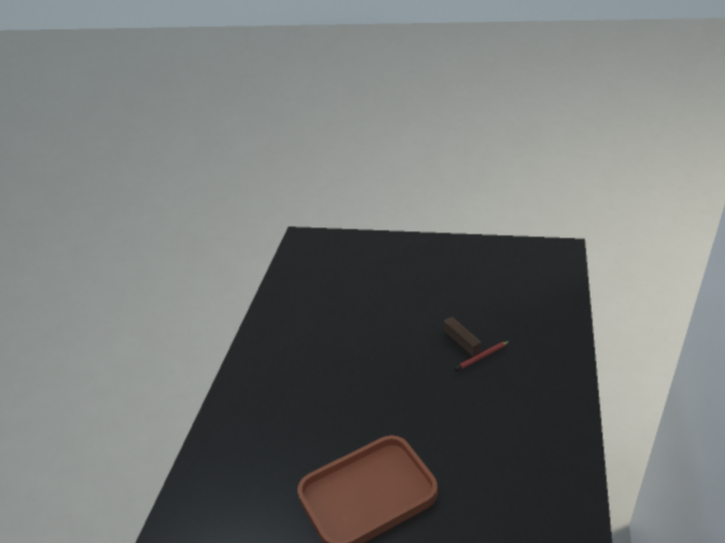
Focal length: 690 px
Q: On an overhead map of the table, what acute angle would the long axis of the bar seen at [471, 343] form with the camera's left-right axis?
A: 58 deg
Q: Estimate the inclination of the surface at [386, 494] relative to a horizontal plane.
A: 0 deg
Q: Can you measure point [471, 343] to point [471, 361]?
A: 3cm
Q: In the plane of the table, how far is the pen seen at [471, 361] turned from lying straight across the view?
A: 31 deg
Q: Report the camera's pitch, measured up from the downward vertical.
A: 53 deg
